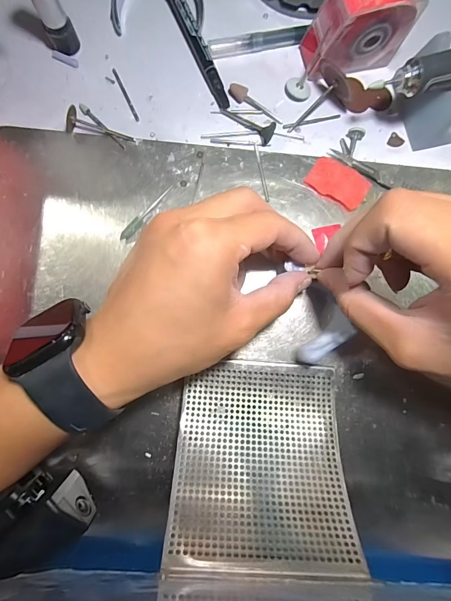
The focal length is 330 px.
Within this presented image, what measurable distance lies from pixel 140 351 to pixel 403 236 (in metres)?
0.12

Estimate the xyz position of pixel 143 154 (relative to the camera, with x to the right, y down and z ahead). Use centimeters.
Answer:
(-5.8, -10.4, 23.4)

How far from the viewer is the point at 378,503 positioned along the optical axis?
0.21 meters

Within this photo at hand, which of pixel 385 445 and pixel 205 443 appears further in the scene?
pixel 385 445

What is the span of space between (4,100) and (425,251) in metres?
0.29

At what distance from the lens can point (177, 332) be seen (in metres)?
0.15

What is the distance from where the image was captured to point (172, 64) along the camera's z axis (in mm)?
243

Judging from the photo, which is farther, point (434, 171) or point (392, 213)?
point (434, 171)

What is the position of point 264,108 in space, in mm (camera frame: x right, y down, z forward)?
(29, -142, 242)

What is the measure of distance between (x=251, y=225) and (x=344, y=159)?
0.400ft

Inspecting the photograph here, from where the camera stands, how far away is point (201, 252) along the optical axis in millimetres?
143

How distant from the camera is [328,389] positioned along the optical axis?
215 millimetres

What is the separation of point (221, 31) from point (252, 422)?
283mm

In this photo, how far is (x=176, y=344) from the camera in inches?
5.95

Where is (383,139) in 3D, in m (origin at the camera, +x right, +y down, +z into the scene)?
(0.117, -0.119, 0.244)

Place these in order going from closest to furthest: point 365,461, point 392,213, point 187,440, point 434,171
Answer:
point 392,213 → point 187,440 → point 365,461 → point 434,171

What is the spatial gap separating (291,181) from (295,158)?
0.02m

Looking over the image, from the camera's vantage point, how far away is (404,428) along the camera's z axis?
22.0 centimetres

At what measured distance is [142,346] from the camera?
0.490ft

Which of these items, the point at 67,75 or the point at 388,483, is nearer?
the point at 388,483

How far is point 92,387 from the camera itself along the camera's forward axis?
0.490 ft

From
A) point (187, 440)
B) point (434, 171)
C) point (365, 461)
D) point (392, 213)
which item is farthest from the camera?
point (434, 171)

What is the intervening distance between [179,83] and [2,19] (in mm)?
136
